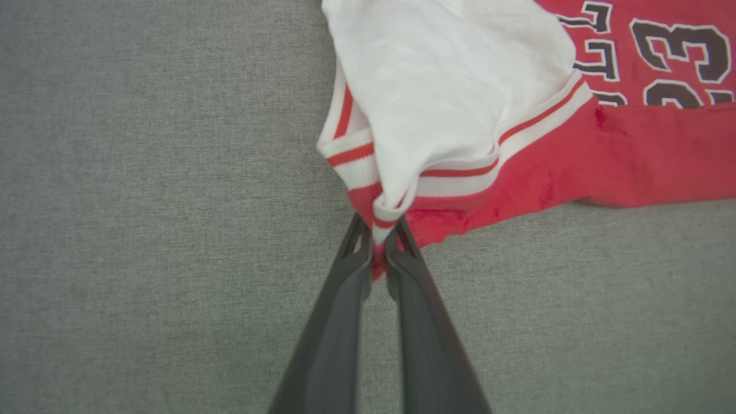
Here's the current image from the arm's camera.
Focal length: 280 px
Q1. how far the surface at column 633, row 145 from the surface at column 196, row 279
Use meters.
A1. 0.247 m

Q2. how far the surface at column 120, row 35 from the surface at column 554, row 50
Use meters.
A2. 0.238 m

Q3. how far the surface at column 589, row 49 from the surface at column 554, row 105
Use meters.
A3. 0.071 m

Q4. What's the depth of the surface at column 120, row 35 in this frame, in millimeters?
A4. 152 mm

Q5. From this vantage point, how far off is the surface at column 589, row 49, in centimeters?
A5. 17.2 cm

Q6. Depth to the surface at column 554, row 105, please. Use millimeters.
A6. 142 mm

